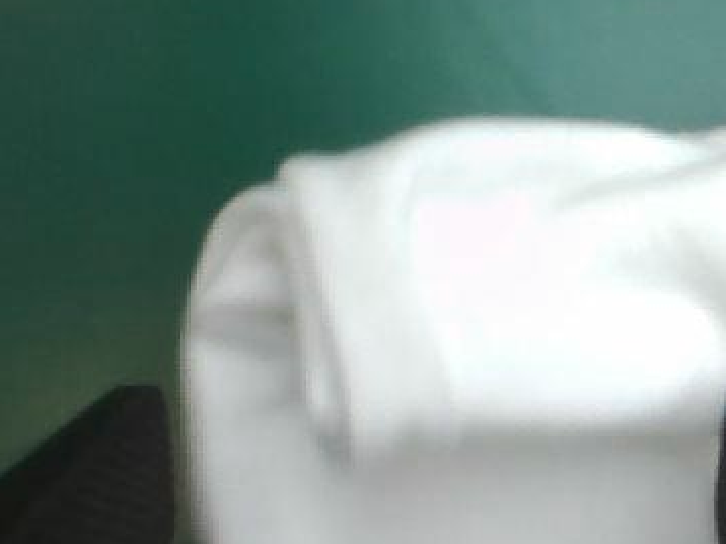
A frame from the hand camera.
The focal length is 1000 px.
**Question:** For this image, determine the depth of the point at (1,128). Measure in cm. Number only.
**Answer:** 17.3

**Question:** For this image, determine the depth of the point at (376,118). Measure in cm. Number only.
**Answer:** 16.3

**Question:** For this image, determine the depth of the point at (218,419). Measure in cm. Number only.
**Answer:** 16.0

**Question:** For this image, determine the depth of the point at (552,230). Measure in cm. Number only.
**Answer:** 14.2

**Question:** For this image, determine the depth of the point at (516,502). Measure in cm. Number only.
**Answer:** 15.6

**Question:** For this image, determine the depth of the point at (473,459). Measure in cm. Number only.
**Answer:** 15.5

